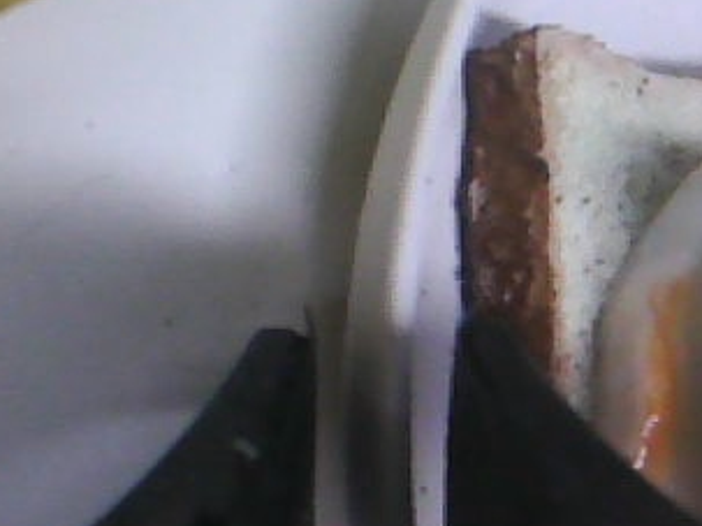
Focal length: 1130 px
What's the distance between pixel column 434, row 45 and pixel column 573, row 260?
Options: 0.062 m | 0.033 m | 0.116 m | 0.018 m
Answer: 0.033 m
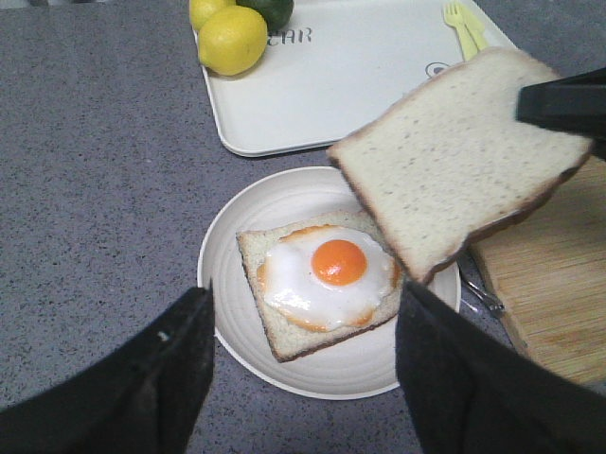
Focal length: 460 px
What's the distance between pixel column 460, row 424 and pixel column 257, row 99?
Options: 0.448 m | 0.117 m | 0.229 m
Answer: 0.448 m
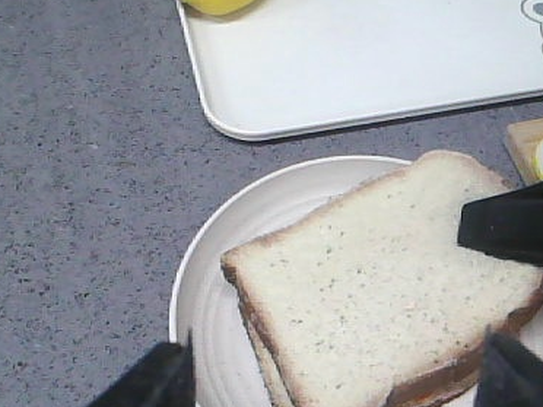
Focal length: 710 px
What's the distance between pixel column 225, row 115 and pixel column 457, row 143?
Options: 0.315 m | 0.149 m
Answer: 0.149 m
